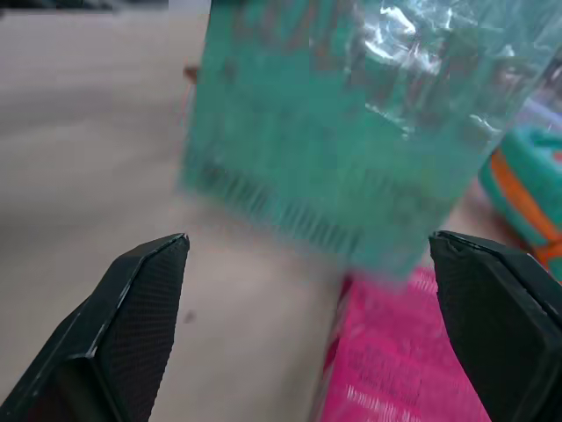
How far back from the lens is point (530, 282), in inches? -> 2.6 in.
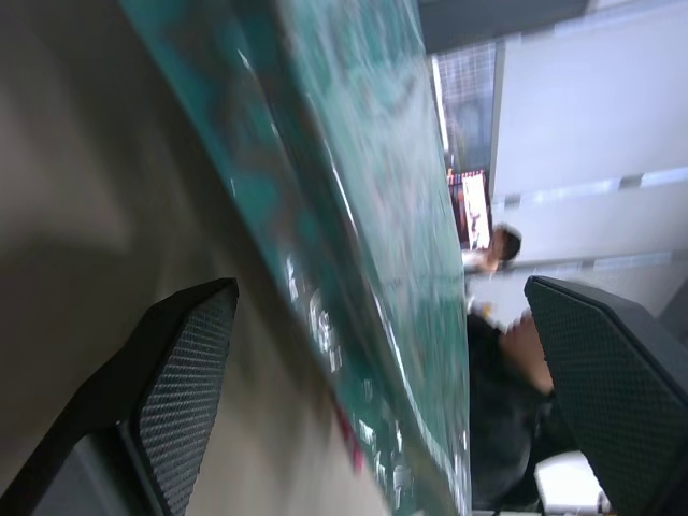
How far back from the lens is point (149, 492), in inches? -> 2.4 in.
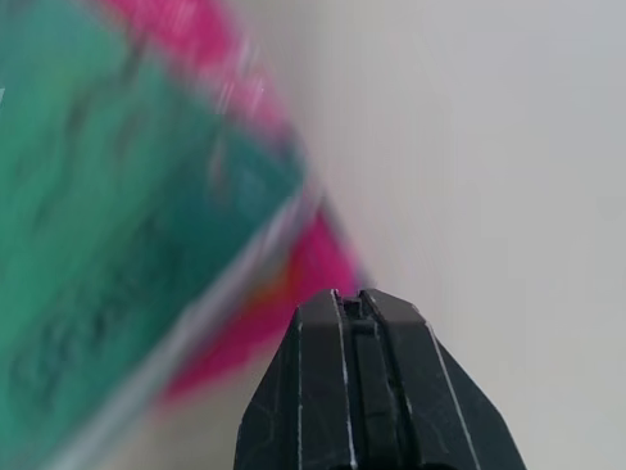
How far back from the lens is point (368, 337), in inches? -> 2.9 in.
